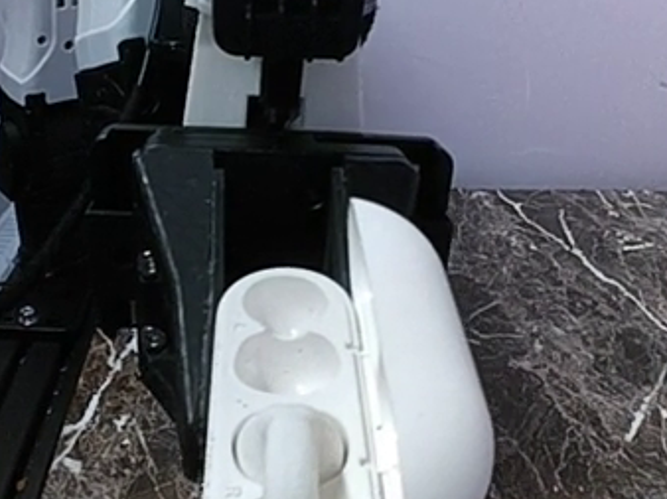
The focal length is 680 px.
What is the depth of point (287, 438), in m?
0.085
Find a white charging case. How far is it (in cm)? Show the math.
Position in the image: (352, 434)
Opposite edges: (207, 459), (476, 373)
Span in pixels = √((476 − 207)² + (459 − 373)²) = 282 px
Physical span ≈ 3.8 cm
Distance from the camera = focal length × physical span ÷ span in pixels = 680 × 3.8 ÷ 282 = 9.2 cm
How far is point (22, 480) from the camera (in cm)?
31.5
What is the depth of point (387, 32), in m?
0.661
